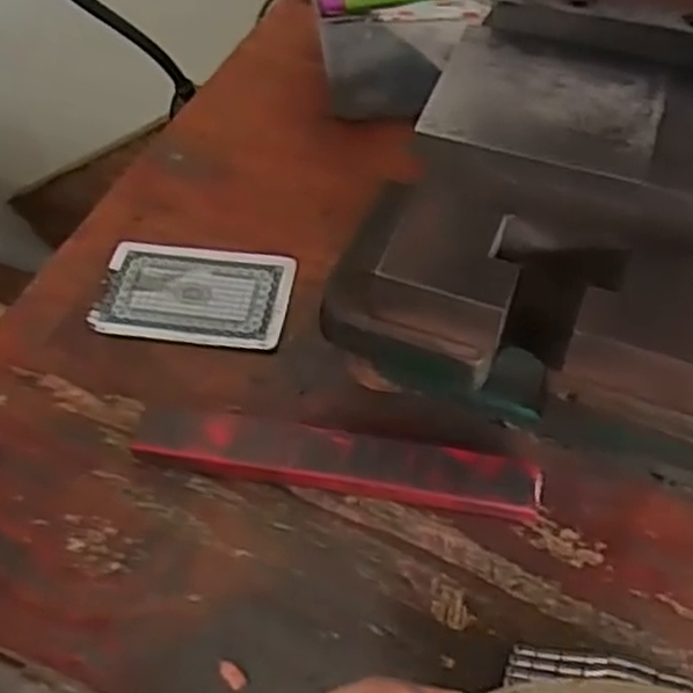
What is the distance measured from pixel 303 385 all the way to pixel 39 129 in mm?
822

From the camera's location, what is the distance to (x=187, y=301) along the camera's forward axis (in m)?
0.386

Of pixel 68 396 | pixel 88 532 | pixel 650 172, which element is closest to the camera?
pixel 650 172

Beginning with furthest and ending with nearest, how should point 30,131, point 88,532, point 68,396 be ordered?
point 30,131, point 68,396, point 88,532

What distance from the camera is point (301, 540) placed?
31.7 centimetres

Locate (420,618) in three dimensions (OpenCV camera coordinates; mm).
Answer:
(25, 93, 301)

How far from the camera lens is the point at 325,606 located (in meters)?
0.302

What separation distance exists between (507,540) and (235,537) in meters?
0.099

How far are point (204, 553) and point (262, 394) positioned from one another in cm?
7.2

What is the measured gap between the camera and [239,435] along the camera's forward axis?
1.068ft

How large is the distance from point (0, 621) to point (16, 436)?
7.6 centimetres

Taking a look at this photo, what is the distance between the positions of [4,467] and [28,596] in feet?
0.189

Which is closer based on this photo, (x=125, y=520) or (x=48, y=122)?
(x=125, y=520)

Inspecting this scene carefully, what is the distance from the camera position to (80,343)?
1.211ft

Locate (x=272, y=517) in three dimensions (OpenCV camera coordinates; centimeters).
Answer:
(-2.8, 6.3, 32.2)

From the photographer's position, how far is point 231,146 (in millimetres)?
460

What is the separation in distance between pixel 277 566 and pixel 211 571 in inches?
0.92

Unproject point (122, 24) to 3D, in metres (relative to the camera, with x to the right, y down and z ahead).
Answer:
(-0.121, -0.173, 0.453)

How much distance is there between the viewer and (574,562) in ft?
1.035

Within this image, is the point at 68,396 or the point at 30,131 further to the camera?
the point at 30,131

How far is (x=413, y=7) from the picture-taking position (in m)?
0.509

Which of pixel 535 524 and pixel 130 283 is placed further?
pixel 130 283

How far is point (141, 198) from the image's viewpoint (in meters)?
0.429
